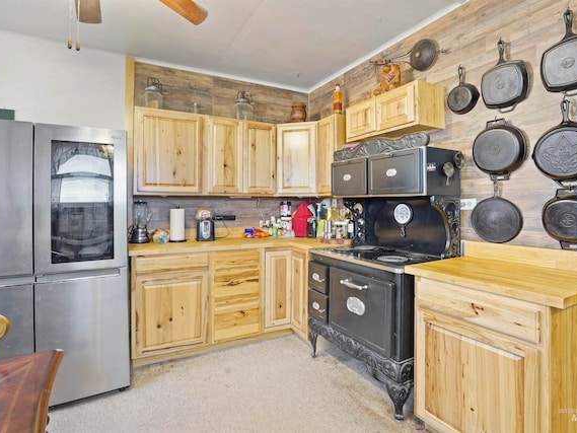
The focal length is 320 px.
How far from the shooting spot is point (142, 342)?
2478 millimetres

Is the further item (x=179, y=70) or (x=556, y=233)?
(x=179, y=70)

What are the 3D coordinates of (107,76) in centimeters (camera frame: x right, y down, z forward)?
(-163, -126, 285)

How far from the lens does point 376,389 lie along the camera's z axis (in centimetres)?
222

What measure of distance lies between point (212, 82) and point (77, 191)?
1.87 metres

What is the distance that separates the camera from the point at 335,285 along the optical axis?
7.85 feet

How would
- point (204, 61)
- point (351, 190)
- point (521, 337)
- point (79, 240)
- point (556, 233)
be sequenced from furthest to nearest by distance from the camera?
1. point (204, 61)
2. point (351, 190)
3. point (79, 240)
4. point (556, 233)
5. point (521, 337)

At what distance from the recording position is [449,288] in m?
1.60

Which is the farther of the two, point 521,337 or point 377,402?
point 377,402

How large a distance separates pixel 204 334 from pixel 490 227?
2.29 m

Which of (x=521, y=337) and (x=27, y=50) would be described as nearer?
(x=521, y=337)

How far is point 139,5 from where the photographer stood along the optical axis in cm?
217

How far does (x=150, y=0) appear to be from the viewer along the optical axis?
211cm

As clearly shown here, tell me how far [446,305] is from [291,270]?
160cm

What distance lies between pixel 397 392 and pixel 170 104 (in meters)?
3.07

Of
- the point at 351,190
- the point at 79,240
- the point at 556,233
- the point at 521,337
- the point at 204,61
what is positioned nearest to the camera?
the point at 521,337

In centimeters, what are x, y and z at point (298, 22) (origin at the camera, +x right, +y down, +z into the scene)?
(7, -148, 243)

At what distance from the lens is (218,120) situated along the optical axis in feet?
9.83

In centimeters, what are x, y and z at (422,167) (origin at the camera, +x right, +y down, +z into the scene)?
(83, -30, 200)

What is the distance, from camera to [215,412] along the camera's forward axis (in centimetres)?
196

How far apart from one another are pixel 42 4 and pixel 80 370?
247 centimetres

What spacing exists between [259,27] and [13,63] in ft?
6.57

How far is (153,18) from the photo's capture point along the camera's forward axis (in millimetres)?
2335
